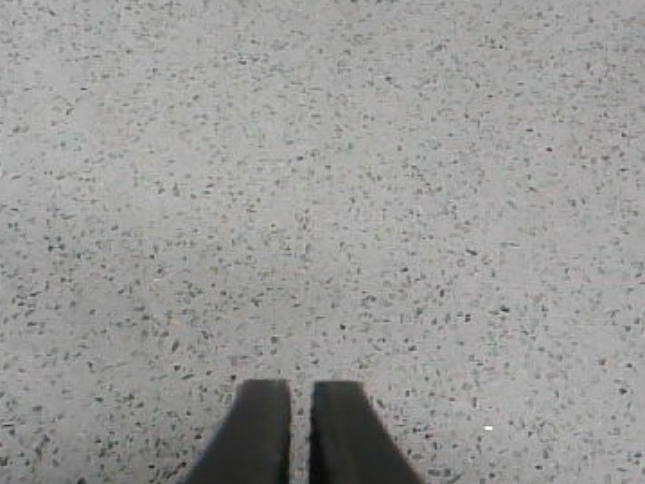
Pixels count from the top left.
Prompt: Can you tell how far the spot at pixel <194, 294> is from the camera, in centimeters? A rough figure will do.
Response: Approx. 30 cm.

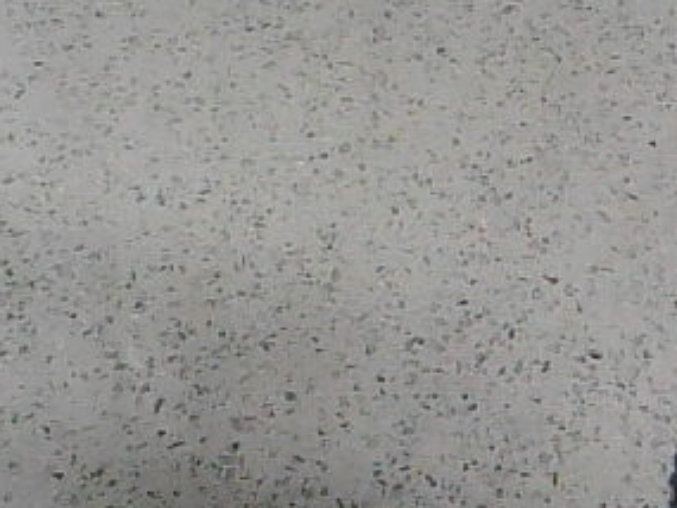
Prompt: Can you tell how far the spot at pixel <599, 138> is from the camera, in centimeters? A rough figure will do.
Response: Approx. 35 cm.

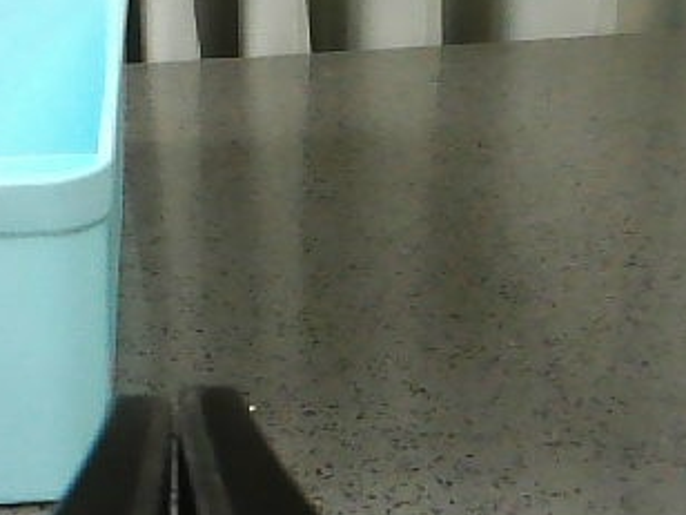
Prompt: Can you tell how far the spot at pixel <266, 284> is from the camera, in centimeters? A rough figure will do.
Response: Approx. 44 cm.

